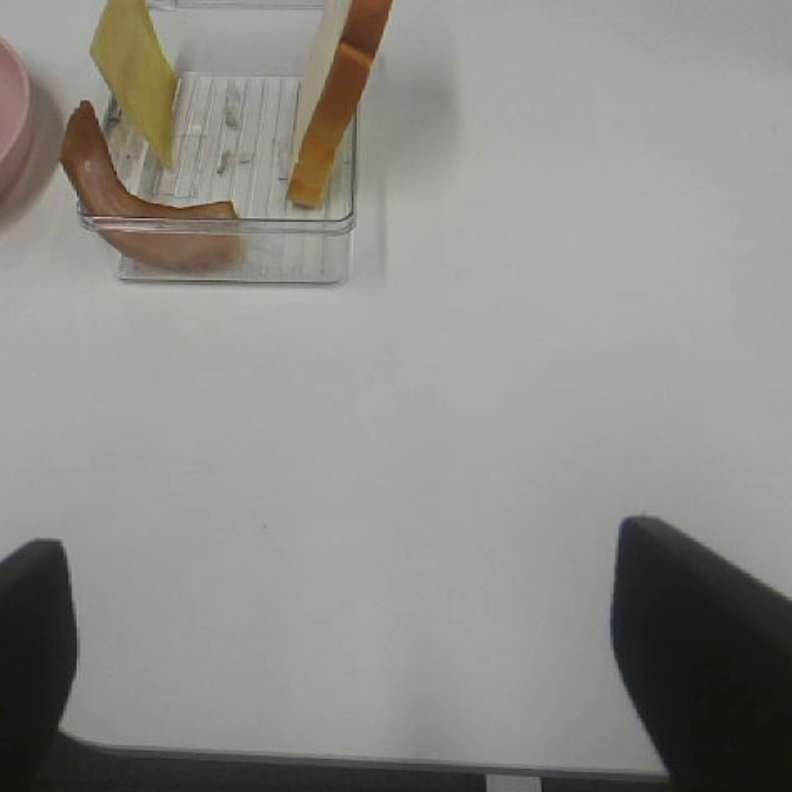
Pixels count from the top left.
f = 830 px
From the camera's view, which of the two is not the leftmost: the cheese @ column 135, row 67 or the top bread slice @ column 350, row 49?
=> the top bread slice
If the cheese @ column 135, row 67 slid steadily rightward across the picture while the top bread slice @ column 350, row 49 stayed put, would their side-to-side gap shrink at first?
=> yes
